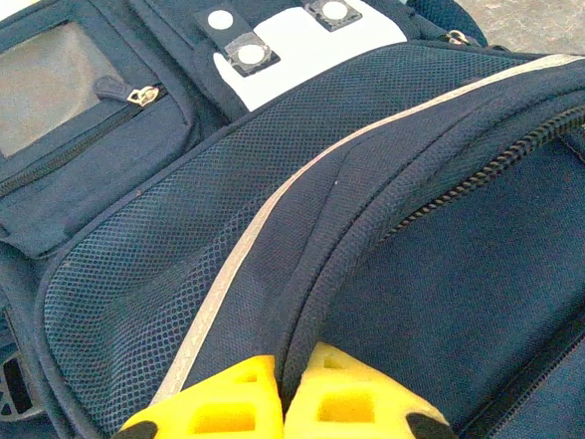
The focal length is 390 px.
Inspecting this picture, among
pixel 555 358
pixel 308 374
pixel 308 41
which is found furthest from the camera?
pixel 308 41

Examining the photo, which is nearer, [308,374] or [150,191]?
[308,374]

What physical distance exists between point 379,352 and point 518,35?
318mm

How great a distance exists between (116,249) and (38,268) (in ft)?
0.173

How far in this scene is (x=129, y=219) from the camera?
0.164 m

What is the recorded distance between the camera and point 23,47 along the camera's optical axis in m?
0.244

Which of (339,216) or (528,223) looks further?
(528,223)

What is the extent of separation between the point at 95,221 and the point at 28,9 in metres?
0.181

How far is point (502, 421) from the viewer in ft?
0.463

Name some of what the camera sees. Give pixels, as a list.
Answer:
- mesh panel [172,275]

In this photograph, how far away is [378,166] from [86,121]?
0.178 metres

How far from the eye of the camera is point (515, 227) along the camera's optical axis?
0.542ft

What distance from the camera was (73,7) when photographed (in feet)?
0.829

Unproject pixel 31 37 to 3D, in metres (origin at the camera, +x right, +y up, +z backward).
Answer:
(-0.167, 0.116, -0.247)

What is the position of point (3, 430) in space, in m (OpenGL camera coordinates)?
(-0.129, -0.094, -0.170)

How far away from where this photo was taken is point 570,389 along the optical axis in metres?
0.145

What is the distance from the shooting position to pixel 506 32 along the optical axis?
1.099ft

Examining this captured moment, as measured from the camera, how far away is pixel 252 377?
7.7cm
